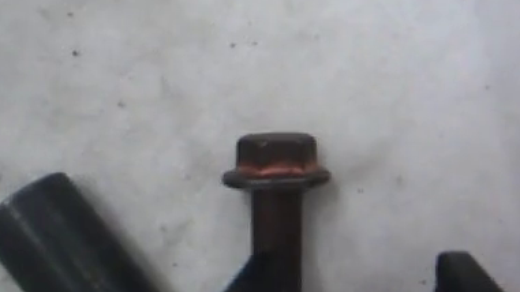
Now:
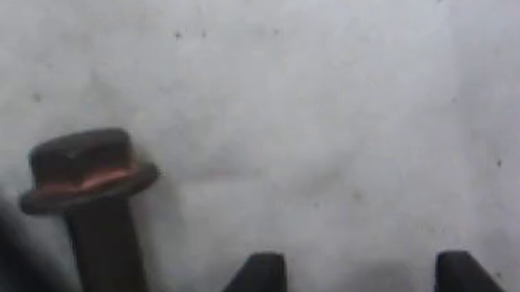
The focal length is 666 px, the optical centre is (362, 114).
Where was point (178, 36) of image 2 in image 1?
[233, 46]
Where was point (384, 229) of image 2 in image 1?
[427, 211]
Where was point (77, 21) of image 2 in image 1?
[150, 38]
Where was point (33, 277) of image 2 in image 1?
[118, 251]
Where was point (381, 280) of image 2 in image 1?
[428, 259]
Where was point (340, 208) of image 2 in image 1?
[384, 192]
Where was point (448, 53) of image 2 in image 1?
[478, 44]
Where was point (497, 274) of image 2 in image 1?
out of view
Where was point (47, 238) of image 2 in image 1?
[133, 222]
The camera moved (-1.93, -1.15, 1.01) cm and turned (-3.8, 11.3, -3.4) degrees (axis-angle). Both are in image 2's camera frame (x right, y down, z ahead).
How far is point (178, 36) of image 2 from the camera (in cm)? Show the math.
Match in image 1: (233, 46)
Lens distortion: small
Without the rotation = (233, 46) rotated by (3.8, -11.3, 3.4) degrees = (93, -17)
Shift in x = 93 - 178 = -85 px
Pixels from centre = 93 - 362 = -269 px
Depth = (focal length · move right - pixels from centre · move ahead) / shift = (666 · (-1.93) - (-269) · 1.01) / (-85) = (-1285.38 - (-271.69)) / (-85) = -1013.69 / (-85) = 11.9 cm
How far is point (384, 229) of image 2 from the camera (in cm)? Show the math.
Match in image 1: (427, 211)
Lens distortion: small
Without the rotation = (427, 211) rotated by (3.8, -11.3, 3.4) degrees = (291, 166)
Shift in x = 291 - 384 = -93 px
Pixels from centre = 291 - 362 = -71 px
Depth = (focal length · move right - pixels from centre · move ahead) / shift = (666 · (-1.93) - (-71) · 1.01) / (-93) = (-1285.38 - (-71.71)) / (-93) = -1213.67 / (-93) = 13.1 cm
